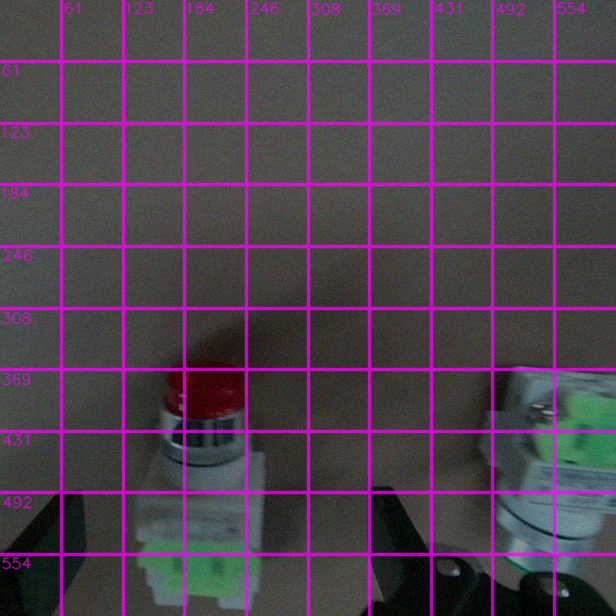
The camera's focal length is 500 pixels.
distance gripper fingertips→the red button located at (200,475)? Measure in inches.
1.0 inches
